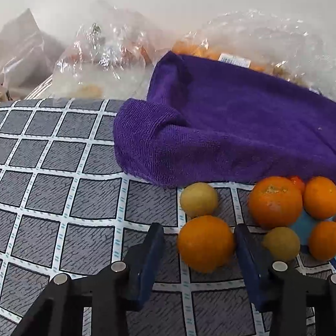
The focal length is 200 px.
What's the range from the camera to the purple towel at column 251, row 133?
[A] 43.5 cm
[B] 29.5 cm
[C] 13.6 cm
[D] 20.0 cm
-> [D] 20.0 cm
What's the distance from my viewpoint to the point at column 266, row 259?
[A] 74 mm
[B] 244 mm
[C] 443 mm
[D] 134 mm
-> [A] 74 mm
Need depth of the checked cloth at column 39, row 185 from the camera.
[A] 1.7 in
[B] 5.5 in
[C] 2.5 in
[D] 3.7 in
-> [B] 5.5 in
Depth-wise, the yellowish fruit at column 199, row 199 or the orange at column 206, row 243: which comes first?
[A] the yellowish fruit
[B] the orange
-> [B] the orange
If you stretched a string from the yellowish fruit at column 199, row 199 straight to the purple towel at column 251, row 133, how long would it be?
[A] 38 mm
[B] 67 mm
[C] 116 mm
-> [C] 116 mm
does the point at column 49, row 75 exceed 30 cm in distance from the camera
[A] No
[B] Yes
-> [B] Yes
